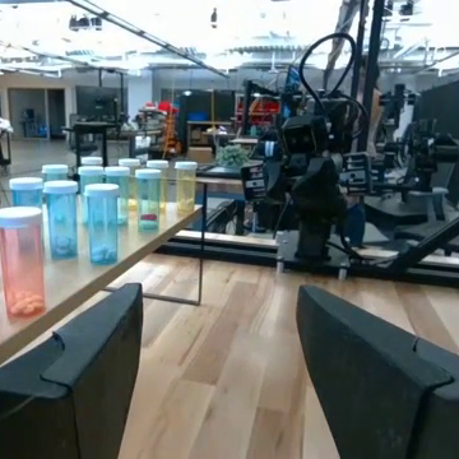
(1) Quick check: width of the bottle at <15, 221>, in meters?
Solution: About 0.024 m.
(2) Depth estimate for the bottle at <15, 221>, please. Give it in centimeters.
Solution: Maybe 23.5 cm.
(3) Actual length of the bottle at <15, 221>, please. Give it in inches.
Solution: Best guess, 2.5 in.
